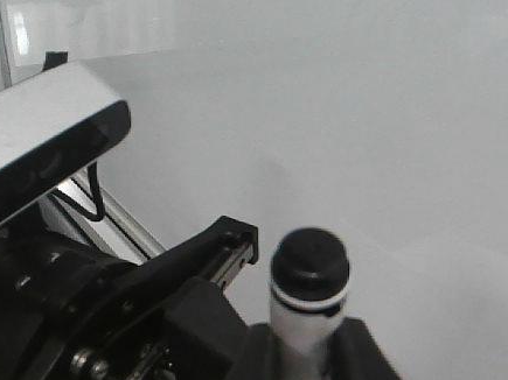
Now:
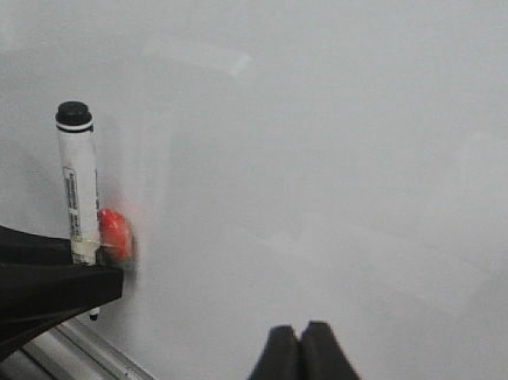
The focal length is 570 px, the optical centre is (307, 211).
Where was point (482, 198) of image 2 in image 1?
out of view
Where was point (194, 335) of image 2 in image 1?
hidden
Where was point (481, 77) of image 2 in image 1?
out of view
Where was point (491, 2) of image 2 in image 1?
out of view
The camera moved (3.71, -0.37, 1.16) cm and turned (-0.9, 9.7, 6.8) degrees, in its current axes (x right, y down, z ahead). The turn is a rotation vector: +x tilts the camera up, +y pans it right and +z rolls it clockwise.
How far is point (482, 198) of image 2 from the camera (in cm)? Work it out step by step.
In image 1: out of view, so can't triangulate
Depth: about 18.7 cm
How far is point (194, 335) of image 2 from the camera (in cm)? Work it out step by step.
In image 1: hidden, so can't triangulate
Depth: about 30.1 cm
